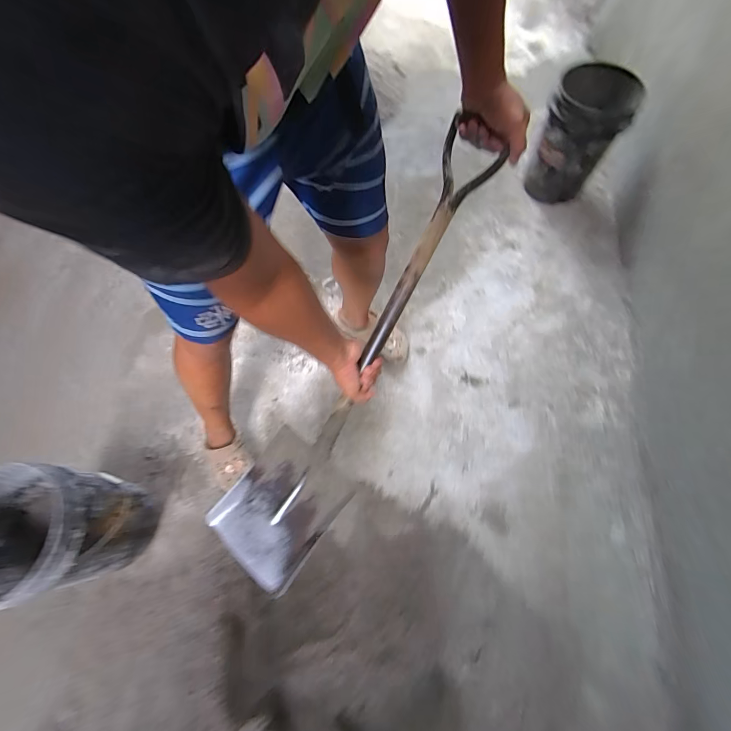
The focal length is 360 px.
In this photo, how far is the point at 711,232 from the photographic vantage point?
3.391 feet

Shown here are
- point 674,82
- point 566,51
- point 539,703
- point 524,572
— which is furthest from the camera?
point 566,51

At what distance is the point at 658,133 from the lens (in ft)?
3.999

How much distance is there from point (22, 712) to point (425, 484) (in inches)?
48.01

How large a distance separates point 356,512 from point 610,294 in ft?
3.775

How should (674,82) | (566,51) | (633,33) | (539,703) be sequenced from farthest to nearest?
(566,51)
(633,33)
(674,82)
(539,703)

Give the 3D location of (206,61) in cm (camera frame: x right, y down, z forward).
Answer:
(-7.6, -14.6, 17.3)

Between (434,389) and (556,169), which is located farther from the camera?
(556,169)

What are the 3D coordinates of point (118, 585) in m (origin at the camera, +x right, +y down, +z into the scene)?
(-0.713, 0.636, 1.040)

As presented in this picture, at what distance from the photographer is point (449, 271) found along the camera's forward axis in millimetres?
1370

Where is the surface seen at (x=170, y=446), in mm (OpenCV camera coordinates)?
(-636, 263, 1173)

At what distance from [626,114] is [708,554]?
1.321 m

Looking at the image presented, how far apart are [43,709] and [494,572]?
1.255 metres

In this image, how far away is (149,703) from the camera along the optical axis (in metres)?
0.775

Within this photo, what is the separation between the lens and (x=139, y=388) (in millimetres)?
1247

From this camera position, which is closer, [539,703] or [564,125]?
[539,703]

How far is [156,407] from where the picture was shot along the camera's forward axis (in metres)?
1.225

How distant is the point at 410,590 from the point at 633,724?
566 mm

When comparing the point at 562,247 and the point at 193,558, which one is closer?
the point at 193,558

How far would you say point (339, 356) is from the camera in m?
0.653

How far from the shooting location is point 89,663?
94.1 centimetres

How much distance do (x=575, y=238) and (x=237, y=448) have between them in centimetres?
148.3

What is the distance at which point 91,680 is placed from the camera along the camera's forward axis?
89.6cm
